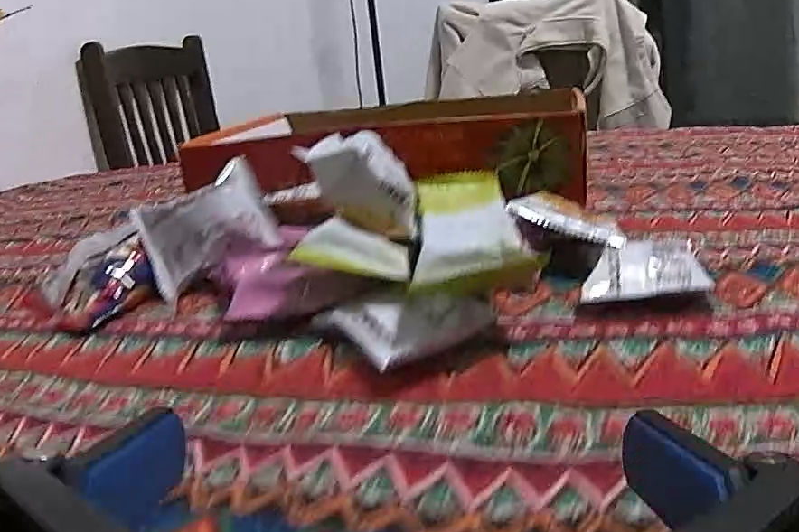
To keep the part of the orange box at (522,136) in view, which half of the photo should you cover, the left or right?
left
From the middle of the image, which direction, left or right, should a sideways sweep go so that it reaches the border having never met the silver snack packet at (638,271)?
left
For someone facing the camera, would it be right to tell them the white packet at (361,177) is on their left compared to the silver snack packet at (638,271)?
no
